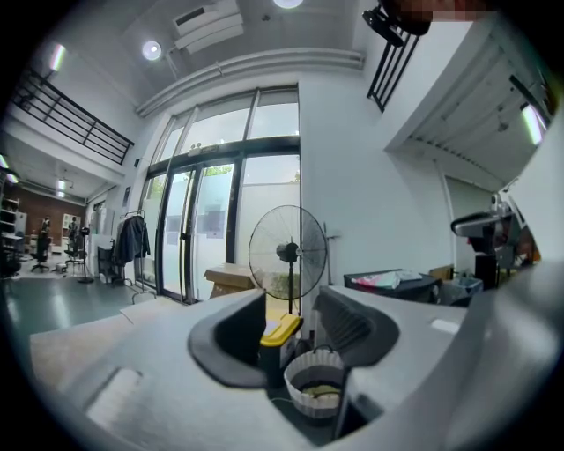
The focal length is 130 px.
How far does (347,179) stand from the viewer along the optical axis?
4.791ft

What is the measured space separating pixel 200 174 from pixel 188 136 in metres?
1.296

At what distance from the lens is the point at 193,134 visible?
7.312 ft

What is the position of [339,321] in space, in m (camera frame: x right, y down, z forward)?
(0.035, 0.063, 0.072)

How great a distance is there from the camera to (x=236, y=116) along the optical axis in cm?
215.6

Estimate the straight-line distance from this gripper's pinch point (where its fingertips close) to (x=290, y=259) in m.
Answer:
1.040

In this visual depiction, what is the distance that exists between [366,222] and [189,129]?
3.967 meters

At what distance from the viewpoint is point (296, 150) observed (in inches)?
74.11

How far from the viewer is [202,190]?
6.518 ft

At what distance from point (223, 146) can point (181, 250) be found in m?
1.880

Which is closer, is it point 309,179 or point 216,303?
point 216,303

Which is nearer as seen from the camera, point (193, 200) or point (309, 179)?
point (309, 179)

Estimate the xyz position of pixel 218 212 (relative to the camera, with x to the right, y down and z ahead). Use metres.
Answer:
(-1.021, -0.173, 1.886)

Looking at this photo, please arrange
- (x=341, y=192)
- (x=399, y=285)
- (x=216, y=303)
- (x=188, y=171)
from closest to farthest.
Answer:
1. (x=216, y=303)
2. (x=399, y=285)
3. (x=341, y=192)
4. (x=188, y=171)

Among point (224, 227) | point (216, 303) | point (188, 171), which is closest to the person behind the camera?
point (216, 303)

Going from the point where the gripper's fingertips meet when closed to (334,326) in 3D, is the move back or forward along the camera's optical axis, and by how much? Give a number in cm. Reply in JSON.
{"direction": "back", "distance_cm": 3.5}

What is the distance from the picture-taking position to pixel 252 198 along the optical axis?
1894 millimetres

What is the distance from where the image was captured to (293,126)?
6.400ft

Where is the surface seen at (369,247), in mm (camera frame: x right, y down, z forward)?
(936, 269, 1341)

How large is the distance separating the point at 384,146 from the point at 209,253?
117.37 inches

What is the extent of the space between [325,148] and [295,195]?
739mm

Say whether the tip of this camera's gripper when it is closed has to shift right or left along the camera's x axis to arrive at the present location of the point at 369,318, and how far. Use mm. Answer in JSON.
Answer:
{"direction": "right", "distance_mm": 35}

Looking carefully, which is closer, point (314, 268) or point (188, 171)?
point (314, 268)

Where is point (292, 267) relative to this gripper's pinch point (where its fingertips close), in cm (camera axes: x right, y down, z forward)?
(4.4, 33.1, 103.3)

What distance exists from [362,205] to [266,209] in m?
1.240

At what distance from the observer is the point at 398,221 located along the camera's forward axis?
1.340m

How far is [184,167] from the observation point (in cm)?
209.8
